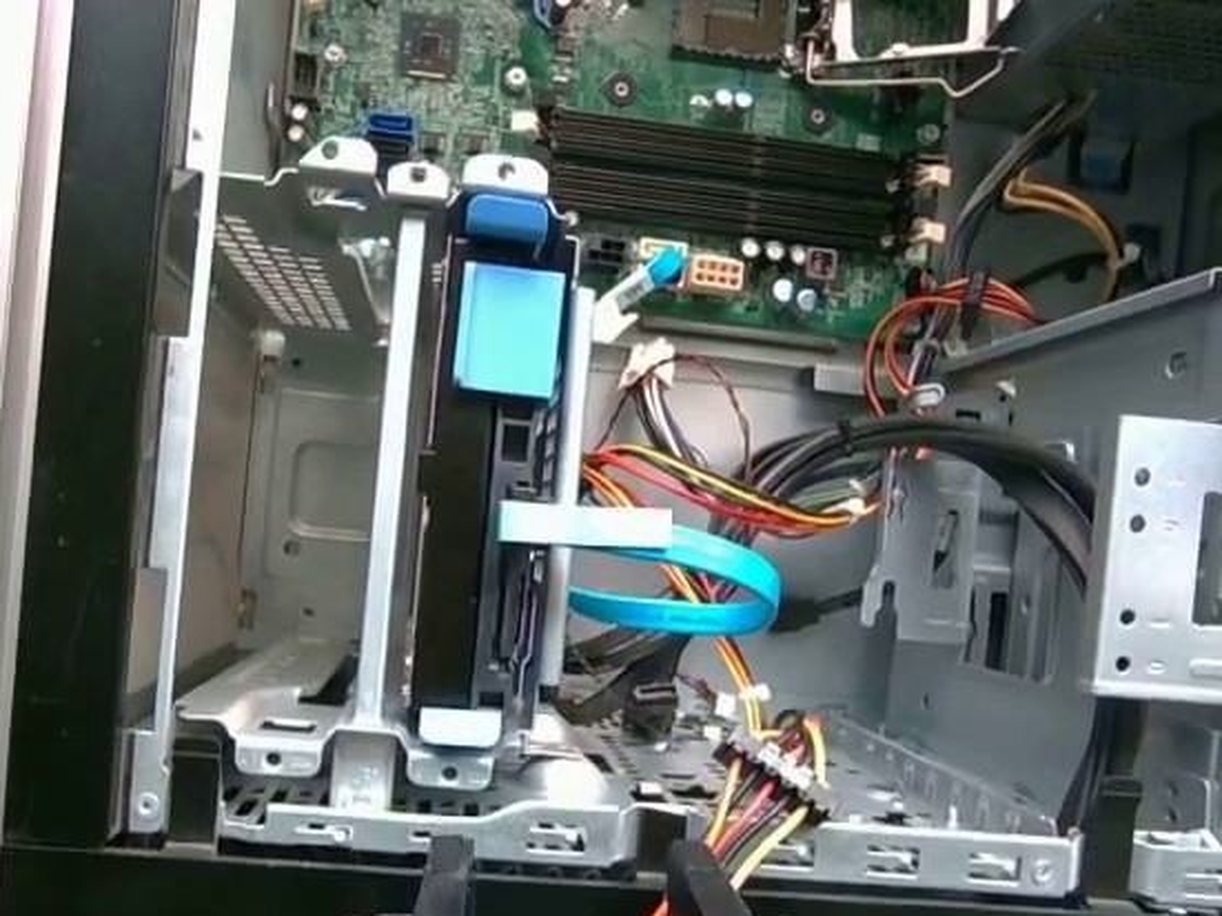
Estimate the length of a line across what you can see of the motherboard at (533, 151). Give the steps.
Real span ≈ 22.5 cm
Endpoints: (284, 136), (913, 175)
Span in the image = sqrt((913 - 284)^2 + (175 - 136)^2) = 630 px
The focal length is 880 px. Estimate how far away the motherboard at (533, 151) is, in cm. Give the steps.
Distance = focal length * real span / span in the image = 880 * 22.5 / 630 = 31.4 cm
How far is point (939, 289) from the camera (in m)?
0.305
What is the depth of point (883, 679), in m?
0.347
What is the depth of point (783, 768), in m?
0.170
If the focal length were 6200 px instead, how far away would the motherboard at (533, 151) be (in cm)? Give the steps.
Distance = focal length * real span / span in the image = 6200 * 22.5 / 630 = 221.4 cm
